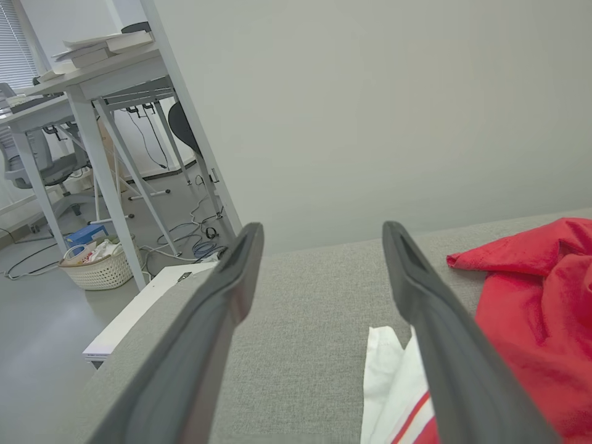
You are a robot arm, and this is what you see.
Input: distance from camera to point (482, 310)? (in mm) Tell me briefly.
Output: The camera is separated from point (482, 310) by 255mm.
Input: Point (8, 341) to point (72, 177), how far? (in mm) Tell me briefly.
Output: From point (8, 341) to point (72, 177) it is 1632mm.
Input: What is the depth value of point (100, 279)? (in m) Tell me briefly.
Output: In camera coordinates, point (100, 279) has a depth of 1.30m.
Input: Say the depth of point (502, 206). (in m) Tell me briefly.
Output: Point (502, 206) has a depth from the camera of 0.58m.
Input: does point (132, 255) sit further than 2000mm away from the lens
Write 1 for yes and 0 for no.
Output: 0
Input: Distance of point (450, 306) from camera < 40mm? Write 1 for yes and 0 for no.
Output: 0
